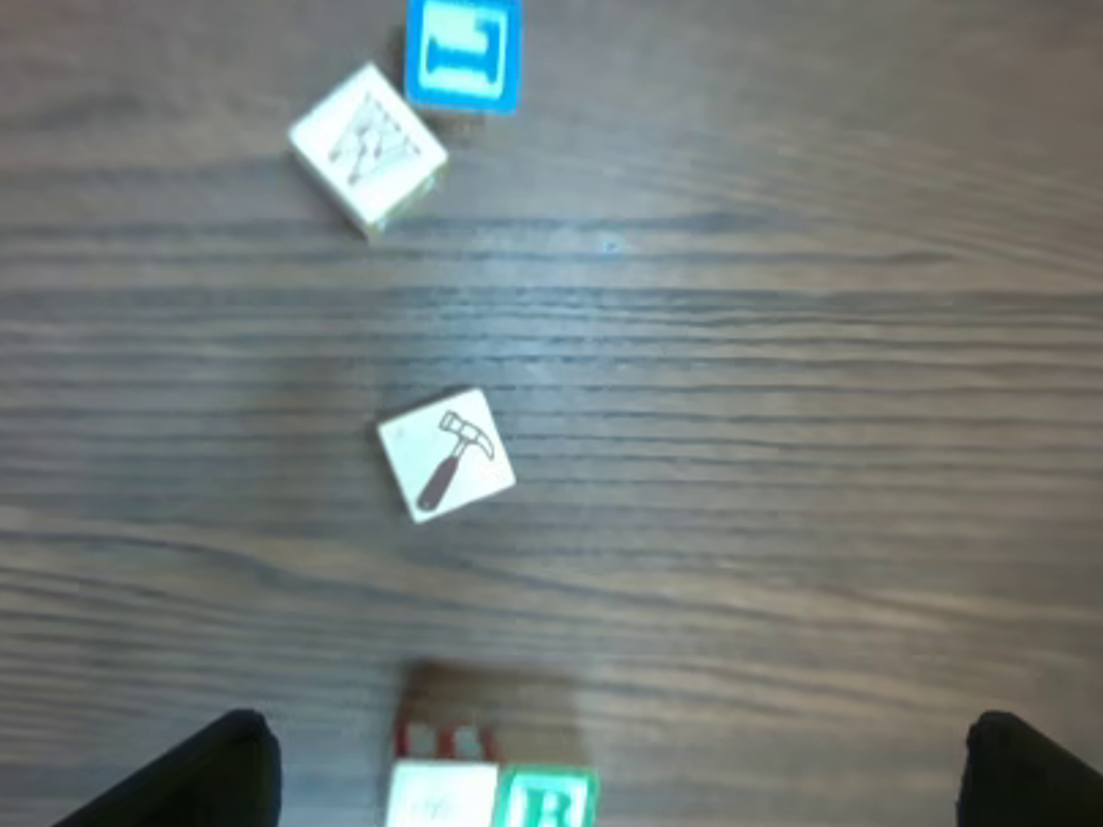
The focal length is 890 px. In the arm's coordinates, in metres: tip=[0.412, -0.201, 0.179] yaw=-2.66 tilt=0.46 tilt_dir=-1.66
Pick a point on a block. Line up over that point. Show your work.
Block: pixel (364, 143)
Where the gripper would land: (446, 516)
Error right in the picture ~ -0.023 m
Error up in the picture ~ 0.102 m
Picture right, in the arm's axes = (cos(yaw), sin(yaw)) = (cos(-2.66), sin(-2.66)) = (-0.886, -0.463)
Picture up, in the arm's axes = (-sin(yaw), cos(yaw)) = (0.463, -0.886)
Move = error right * picture right + error up * picture up = -0.023 * (-0.886, -0.463) + 0.102 * (0.463, -0.886) = (0.068, -0.080) m
Goal = tip + move = (0.412, -0.201) + (0.068, -0.080) = (0.480, -0.281) m
Length of the move = sqrt(0.068**2 + (-0.080)**2) = 0.105 m
Lined up before the move (within 0.02 m)? 0.105 >= 0.02, so no
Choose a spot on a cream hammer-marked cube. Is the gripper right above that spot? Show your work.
Cream hammer-marked cube: pixel (443, 438)
Where the gripper would land: (446, 516)
Error right in the picture ~ -0.004 m
Error up in the picture ~ 0.026 m
Picture right, in the arm's axes = (cos(yaw), sin(yaw)) = (cos(-2.66), sin(-2.66)) = (-0.886, -0.463)
Picture up, in the arm's axes = (-sin(yaw), cos(yaw)) = (0.463, -0.886)
Move = error right * picture right + error up * picture up = -0.004 * (-0.886, -0.463) + 0.026 * (0.463, -0.886) = (0.016, -0.021) m
Goal = tip + move = (0.412, -0.201) + (0.016, -0.021) = (0.428, -0.222) m
Length of the move = sqrt(0.016**2 + (-0.021)**2) = 0.026 m
Lined up (within 0.02 m)? 0.026 >= 0.02, so no
